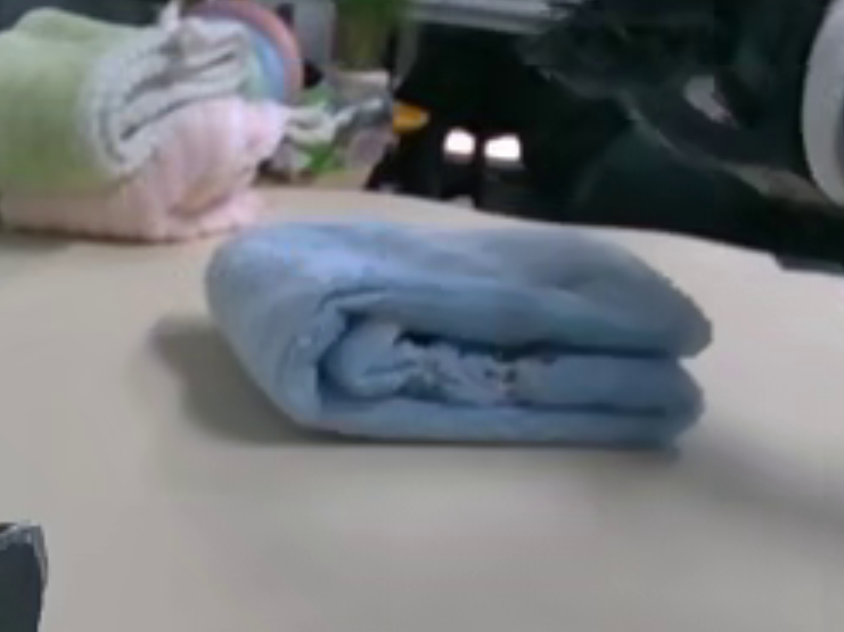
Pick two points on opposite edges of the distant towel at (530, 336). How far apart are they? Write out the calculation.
Real size ≈ 16.8 cm
Endpoints: (214, 324), (709, 344)
Size in pixels = √((709 − 214)² + (344 − 324)²) = 495 px
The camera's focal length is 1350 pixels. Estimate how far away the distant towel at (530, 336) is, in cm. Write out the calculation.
Depth = focal length × real size ÷ size in pixels = 1350 × 16.8 ÷ 495 = 45.8 cm
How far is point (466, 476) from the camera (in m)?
0.40
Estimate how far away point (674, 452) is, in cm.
43.9
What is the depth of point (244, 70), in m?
0.67
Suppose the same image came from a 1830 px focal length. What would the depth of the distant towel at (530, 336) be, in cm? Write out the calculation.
Depth = focal length × real size ÷ size in pixels = 1830 × 16.8 ÷ 495 = 62.1 cm
